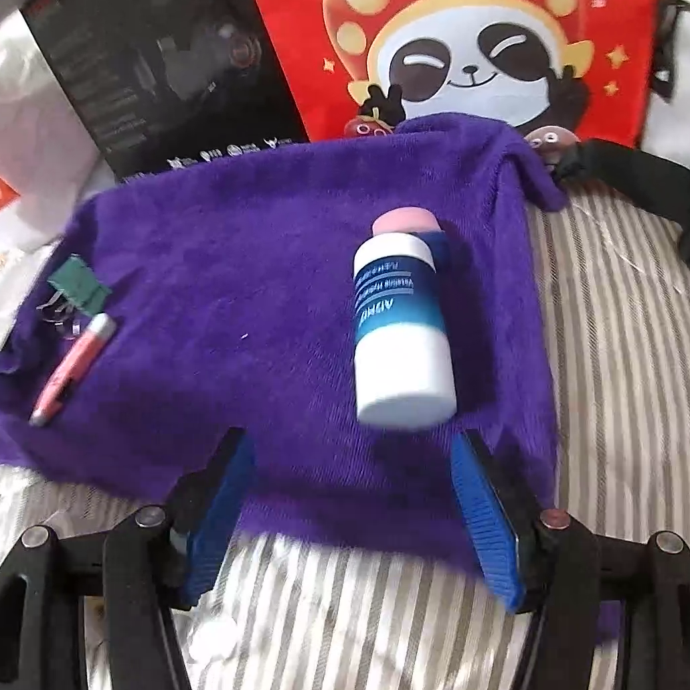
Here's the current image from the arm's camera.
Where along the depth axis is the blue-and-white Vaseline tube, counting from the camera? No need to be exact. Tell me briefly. Somewhere near 13 centimetres.
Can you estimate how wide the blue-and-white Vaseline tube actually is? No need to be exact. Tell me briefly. Maybe 3 centimetres.
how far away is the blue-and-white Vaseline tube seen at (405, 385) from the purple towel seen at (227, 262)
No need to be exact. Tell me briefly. About 15 centimetres apart.
